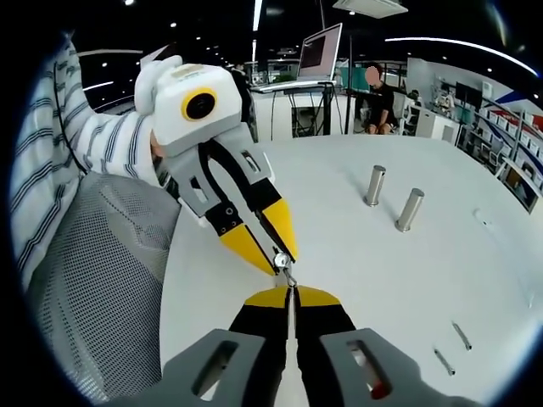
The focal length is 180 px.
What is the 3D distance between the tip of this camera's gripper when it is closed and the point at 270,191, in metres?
0.08

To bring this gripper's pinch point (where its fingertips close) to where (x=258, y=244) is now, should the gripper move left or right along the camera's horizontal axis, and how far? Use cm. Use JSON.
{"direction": "left", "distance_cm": 2.2}

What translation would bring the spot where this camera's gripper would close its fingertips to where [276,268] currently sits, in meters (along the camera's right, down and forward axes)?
(-0.010, -0.016, 0.003)

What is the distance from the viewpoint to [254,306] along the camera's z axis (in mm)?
82

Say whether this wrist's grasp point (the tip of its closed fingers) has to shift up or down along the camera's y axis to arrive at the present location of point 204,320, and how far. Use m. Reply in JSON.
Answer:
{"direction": "down", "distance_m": 0.054}

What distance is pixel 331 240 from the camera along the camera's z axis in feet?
0.72

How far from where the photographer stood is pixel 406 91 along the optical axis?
363.8cm

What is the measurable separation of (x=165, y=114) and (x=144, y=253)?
8.03 inches

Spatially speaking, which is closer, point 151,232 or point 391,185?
point 151,232

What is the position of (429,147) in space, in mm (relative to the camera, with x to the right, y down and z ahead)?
(584, -242, 512)

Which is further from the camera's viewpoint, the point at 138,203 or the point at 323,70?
the point at 323,70

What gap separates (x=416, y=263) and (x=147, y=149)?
0.35 meters

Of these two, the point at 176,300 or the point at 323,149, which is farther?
the point at 323,149

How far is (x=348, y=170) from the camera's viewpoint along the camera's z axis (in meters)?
0.36

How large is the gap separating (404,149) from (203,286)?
619 mm

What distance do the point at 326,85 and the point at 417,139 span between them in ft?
1.51

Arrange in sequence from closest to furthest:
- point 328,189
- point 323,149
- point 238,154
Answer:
point 238,154 → point 328,189 → point 323,149

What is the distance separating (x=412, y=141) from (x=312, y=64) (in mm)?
505

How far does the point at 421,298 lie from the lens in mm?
139

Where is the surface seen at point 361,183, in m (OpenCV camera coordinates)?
(0.145, -0.045, 0.314)

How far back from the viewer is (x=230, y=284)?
17.8 centimetres

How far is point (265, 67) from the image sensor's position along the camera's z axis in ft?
12.57

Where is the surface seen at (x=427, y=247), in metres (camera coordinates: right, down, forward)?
(0.204, 0.056, 0.191)

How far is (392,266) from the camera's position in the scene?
17.9cm

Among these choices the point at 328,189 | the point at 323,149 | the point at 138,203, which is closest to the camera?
the point at 138,203

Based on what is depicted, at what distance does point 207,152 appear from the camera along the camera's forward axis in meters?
0.15

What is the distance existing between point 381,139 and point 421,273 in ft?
1.65
